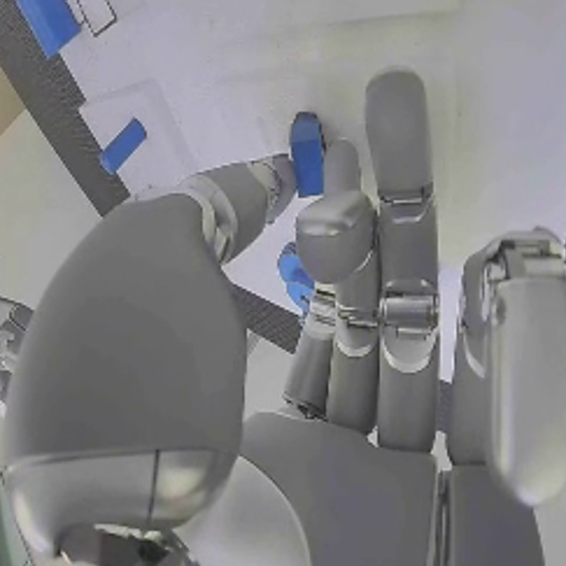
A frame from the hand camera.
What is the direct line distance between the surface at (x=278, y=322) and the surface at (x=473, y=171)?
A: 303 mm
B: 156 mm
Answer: A
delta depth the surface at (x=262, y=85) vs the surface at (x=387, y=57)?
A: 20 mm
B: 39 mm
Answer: B
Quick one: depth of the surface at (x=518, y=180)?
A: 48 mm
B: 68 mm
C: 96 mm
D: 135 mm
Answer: C
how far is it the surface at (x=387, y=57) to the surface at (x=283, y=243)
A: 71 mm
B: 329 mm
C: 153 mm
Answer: C
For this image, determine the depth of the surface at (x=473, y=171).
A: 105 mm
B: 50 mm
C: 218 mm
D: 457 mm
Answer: A
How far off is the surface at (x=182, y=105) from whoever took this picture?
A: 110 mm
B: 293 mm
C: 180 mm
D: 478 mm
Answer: C
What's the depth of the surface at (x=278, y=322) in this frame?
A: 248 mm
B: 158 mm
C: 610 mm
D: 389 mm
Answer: D
